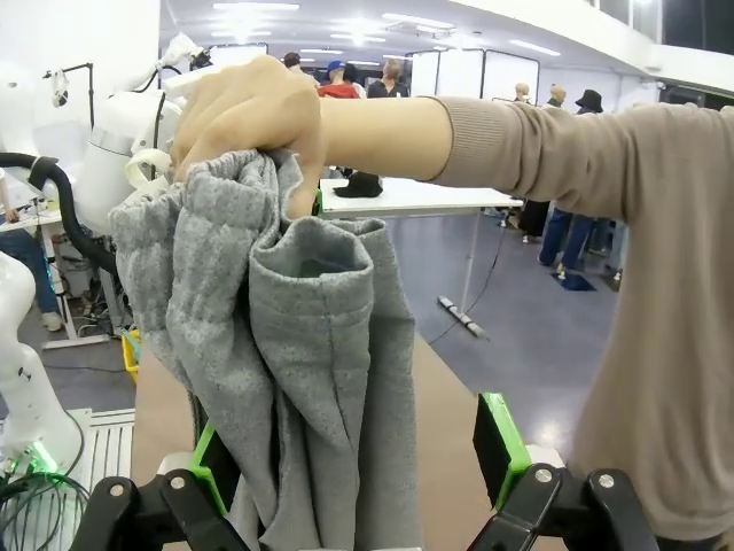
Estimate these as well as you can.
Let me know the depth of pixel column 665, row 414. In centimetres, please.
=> 40.9 cm
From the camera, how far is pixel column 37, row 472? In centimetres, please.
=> 55.4 cm
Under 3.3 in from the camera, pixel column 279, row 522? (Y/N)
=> N
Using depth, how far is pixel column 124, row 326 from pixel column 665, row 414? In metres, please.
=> 2.611 m
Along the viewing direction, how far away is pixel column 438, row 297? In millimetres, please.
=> 2919 mm
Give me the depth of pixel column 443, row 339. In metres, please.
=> 2.445 m
